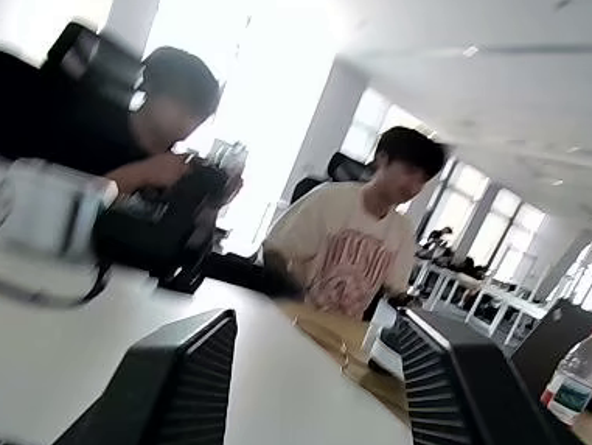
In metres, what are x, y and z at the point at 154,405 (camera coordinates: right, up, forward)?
(-0.019, -0.024, 0.062)

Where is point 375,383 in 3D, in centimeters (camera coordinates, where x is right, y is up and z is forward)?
(12.1, -24.5, 68.8)

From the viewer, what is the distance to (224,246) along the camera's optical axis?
0.353 m

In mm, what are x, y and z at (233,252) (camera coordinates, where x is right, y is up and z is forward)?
(-46, -23, 352)

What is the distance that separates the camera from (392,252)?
128.6 centimetres

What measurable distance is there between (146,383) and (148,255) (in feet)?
0.905

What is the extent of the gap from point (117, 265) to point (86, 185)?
55 mm

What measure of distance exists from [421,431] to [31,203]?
1.008 feet

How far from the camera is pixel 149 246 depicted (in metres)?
0.329

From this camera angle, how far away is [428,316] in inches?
3.36

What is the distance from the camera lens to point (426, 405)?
2.85 inches

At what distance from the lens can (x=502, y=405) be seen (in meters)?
0.058

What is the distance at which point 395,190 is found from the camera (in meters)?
1.260

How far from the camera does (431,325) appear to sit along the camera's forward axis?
78mm

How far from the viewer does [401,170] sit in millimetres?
1249
